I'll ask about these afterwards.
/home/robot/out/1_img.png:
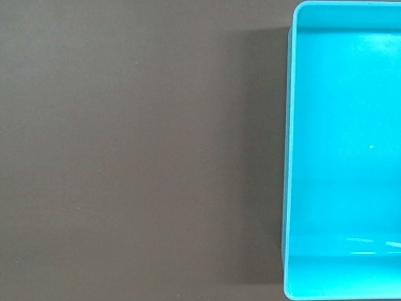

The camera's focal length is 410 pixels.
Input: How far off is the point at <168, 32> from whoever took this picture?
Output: 512 mm
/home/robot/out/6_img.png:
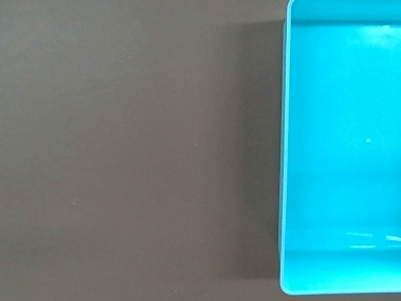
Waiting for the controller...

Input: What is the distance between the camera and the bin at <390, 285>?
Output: 444 mm
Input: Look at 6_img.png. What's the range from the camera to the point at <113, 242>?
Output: 561 mm
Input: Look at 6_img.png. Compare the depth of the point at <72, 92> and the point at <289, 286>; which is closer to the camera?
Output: the point at <289, 286>
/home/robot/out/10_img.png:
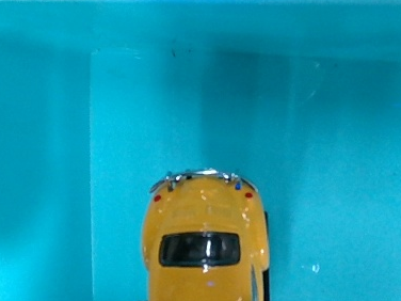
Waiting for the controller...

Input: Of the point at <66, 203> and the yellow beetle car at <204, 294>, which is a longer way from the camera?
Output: the point at <66, 203>
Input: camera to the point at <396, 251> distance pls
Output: 196 mm
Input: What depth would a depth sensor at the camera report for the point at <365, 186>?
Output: 199 mm
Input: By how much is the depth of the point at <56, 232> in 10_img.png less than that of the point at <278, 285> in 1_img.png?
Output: 295 mm
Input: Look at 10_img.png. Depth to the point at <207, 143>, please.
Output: 236 mm
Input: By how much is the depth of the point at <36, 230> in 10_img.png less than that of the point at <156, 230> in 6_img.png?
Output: 309 mm
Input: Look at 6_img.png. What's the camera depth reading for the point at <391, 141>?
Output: 513 mm
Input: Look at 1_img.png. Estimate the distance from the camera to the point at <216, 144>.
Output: 530 mm
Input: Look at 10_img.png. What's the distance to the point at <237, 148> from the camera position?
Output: 228 mm
